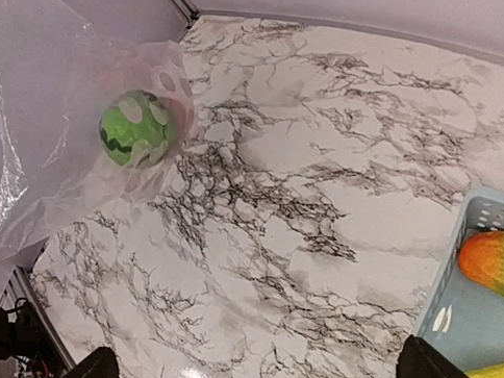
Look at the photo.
After mirroring the image top-to-bottom, on which side of the gripper, right or left, would the green-and-orange fruit at pixel (497, 259) sit? -> right
A vertical line starts at the photo's centre and slides sideways. To reach a side edge without ever crossing the bag at pixel (85, 121), which way should it slide, left or right? -> right
